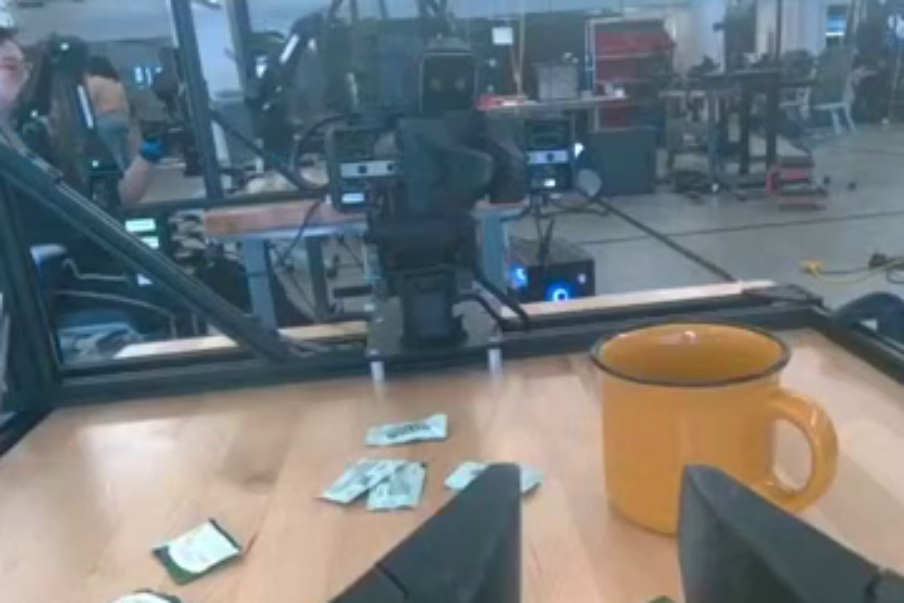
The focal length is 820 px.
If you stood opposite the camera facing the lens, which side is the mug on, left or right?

left

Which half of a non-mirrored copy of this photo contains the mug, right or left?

right

